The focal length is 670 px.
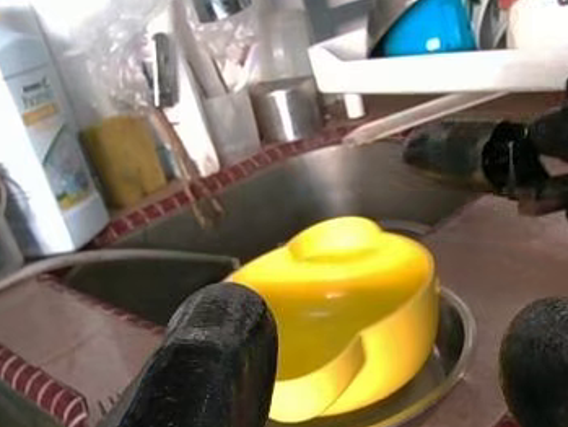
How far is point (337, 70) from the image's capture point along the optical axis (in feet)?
2.639

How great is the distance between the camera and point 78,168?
64.9cm

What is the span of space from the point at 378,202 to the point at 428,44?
0.676ft

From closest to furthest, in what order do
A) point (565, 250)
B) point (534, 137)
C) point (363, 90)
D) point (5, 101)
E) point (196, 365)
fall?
point (196, 365), point (534, 137), point (565, 250), point (5, 101), point (363, 90)

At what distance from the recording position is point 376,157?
78.4 cm

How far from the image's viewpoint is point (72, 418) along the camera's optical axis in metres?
0.380

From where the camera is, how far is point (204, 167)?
2.504ft

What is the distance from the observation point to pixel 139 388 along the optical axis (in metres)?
0.071

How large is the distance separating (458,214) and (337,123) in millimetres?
390

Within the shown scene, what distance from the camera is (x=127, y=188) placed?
2.411 feet

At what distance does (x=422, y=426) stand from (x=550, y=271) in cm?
15.2

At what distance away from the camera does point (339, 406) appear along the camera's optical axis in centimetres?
26.3

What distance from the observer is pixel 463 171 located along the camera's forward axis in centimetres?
28.3

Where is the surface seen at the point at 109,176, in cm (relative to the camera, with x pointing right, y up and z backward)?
(-18.5, 3.8, -72.7)

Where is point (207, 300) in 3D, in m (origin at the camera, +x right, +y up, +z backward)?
(-0.011, -0.013, -0.100)

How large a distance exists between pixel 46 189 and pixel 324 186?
0.338 m

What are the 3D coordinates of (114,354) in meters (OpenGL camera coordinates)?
(-0.109, -0.091, -0.428)

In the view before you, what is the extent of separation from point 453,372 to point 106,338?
0.261 meters

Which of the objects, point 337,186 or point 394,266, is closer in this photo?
point 394,266

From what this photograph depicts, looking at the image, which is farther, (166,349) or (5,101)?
(5,101)

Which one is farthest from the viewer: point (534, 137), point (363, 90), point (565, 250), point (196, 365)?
point (363, 90)

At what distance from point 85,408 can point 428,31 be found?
62.4 centimetres

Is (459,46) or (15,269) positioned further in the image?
(459,46)
